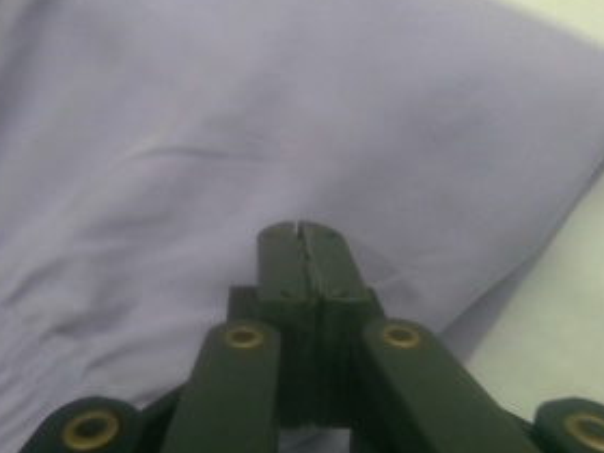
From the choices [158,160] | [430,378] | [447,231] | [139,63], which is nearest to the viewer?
[430,378]

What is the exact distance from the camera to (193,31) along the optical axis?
171mm

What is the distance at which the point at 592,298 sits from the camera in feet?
0.435

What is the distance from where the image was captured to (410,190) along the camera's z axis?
13.1cm

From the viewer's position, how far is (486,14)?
16.2cm

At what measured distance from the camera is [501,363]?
0.409ft

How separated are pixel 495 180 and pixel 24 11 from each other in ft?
0.592

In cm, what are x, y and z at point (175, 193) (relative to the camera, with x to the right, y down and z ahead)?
(-3.8, -1.0, 13.9)

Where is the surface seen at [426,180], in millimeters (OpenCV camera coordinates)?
(33, -13, 132)

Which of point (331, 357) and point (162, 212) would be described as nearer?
point (331, 357)

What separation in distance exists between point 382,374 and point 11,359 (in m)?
0.096

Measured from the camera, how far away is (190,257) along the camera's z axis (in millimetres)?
127

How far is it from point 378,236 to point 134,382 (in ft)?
0.230

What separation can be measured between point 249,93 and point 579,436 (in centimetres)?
13.4

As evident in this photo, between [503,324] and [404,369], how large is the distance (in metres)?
0.077

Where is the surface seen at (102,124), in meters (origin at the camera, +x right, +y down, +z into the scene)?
(-0.070, -0.036, 0.158)

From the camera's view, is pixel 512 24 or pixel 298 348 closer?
pixel 298 348

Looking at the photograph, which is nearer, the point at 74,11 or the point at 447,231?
the point at 447,231

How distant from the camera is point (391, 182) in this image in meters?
0.134

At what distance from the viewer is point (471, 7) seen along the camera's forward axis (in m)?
0.165

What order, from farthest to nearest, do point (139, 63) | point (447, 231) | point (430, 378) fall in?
1. point (139, 63)
2. point (447, 231)
3. point (430, 378)

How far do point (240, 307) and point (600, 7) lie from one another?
17.9 cm

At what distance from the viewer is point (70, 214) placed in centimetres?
13.6
